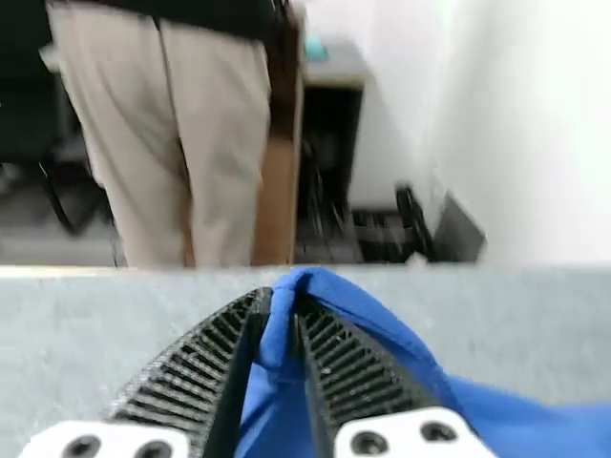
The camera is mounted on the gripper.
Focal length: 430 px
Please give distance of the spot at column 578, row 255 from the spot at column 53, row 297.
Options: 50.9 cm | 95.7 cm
95.7 cm
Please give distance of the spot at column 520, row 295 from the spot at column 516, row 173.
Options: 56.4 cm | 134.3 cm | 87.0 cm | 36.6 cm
56.4 cm
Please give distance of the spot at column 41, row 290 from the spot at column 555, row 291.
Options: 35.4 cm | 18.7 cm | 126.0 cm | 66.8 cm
66.8 cm
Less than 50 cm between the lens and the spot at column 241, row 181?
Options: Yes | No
No
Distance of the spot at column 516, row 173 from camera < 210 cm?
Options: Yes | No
Yes
